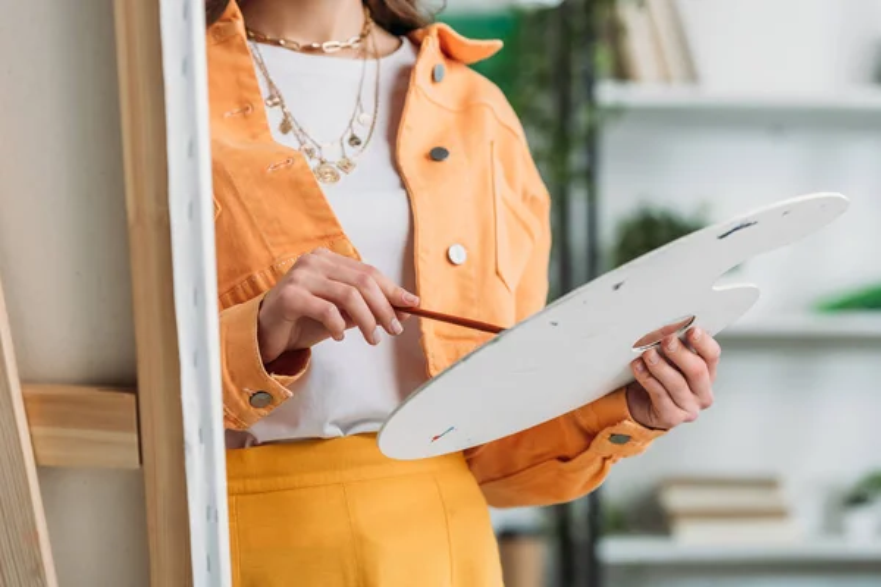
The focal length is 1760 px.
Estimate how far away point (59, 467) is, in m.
1.287
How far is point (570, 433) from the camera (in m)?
1.645
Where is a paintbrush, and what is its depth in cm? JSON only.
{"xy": [452, 320], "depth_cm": 139.3}
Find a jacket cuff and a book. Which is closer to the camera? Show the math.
Jacket cuff: at (251, 369), depth ≈ 143.9 cm
Book: at (734, 530), depth ≈ 317.4 cm
Compare the depths: 143.9 < 317.4
Closer to the camera: jacket cuff
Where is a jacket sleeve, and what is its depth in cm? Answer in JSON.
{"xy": [560, 438], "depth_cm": 166.0}
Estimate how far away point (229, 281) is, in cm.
156.2
